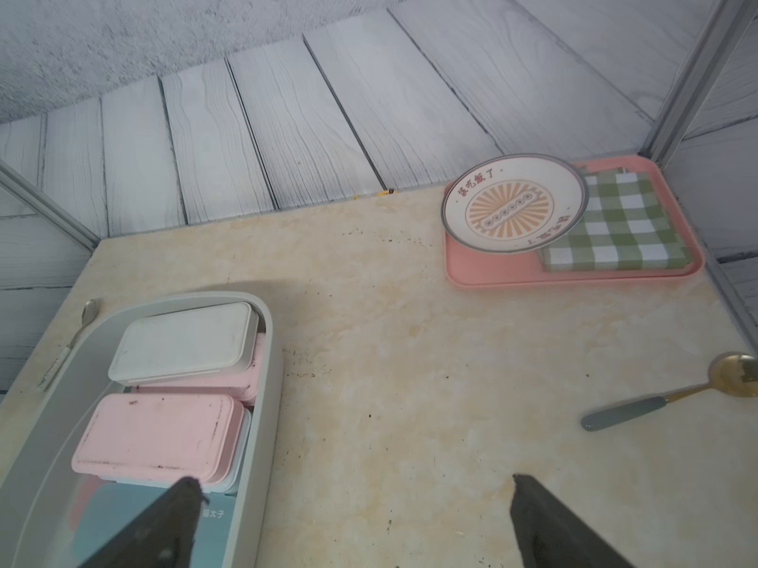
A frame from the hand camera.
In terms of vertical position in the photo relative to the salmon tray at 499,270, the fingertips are further down.
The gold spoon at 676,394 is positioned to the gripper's right.
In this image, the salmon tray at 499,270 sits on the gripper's right.
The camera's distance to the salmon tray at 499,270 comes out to 45 centimeters.
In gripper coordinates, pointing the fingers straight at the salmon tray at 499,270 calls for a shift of 19 centimeters right and 8 centimeters down.
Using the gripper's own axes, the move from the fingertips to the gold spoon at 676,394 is 33 centimeters right, 14 centimeters down and 19 centimeters forward.
